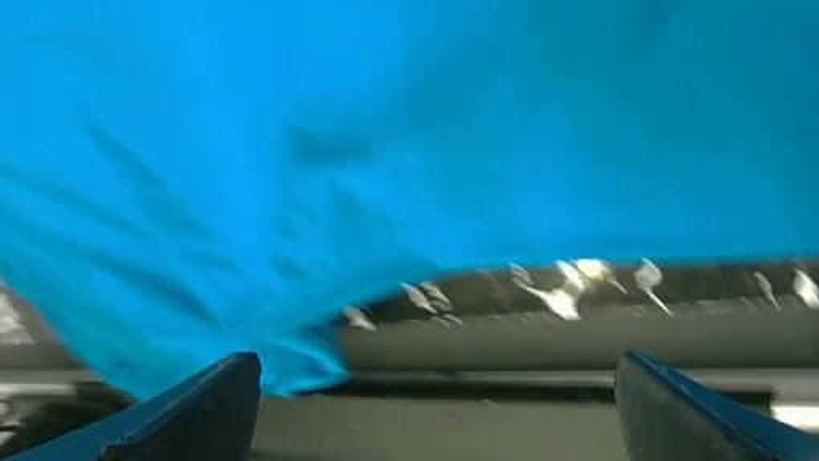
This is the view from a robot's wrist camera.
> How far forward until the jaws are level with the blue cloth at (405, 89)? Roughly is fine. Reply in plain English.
Along the gripper's pointing direction, the blue cloth at (405, 89) lies ahead of the fingertips by 11 centimeters.
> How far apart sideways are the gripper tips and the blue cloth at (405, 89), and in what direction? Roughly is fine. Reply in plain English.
The lateral move that lines the hand up with the blue cloth at (405, 89) is 1 centimeter left.
